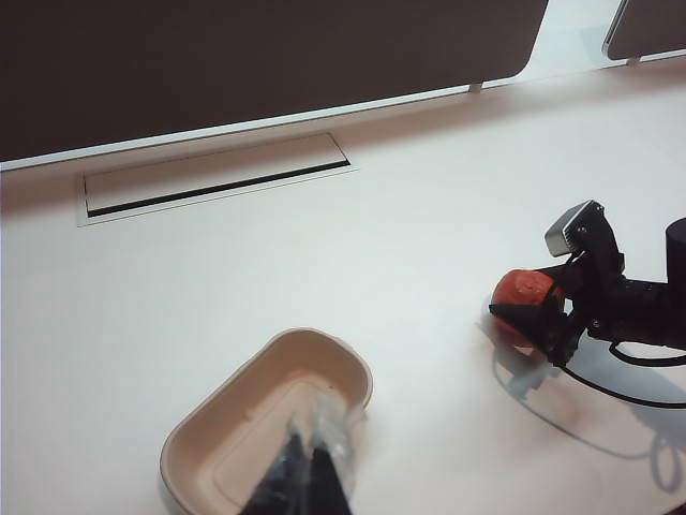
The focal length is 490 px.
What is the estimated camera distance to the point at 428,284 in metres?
0.59

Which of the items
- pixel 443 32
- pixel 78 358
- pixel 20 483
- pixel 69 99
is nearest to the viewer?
pixel 20 483

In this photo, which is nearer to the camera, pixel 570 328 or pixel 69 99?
pixel 570 328

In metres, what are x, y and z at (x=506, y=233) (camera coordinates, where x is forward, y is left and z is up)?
(0.665, -0.211, 0.035)

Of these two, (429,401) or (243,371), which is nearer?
(243,371)

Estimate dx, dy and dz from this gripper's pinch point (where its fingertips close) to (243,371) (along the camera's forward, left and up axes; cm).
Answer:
(35.1, 9.0, -6.5)

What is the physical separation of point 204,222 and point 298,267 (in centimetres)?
15.1

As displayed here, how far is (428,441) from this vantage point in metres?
0.46

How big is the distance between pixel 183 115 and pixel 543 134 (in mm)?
591

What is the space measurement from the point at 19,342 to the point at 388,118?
2.069 feet

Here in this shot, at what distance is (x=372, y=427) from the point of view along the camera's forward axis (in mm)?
466

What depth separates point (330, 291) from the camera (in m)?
0.58

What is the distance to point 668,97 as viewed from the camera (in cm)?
96.2

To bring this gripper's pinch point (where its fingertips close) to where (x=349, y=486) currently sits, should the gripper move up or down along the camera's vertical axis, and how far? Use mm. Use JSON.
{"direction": "down", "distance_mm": 161}

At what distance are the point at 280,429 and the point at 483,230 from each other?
38.0 cm

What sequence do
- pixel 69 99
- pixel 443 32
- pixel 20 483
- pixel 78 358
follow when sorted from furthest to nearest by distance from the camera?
pixel 443 32
pixel 69 99
pixel 78 358
pixel 20 483

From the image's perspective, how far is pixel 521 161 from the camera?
784 mm

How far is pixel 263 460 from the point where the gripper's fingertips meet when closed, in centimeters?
37.8

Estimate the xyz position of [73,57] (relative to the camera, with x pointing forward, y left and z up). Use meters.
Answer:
(0.605, 0.345, 0.249)

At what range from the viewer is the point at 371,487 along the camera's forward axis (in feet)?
1.41

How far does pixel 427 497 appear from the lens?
0.42 meters

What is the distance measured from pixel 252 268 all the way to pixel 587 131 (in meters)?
0.64

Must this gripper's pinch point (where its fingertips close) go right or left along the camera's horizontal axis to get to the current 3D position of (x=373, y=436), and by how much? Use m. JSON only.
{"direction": "right", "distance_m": 0.029}

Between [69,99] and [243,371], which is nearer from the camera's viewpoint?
[243,371]

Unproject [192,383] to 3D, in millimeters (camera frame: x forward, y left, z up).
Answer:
(488, 160, -125)

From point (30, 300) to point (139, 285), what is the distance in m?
0.12

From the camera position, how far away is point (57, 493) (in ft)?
1.35
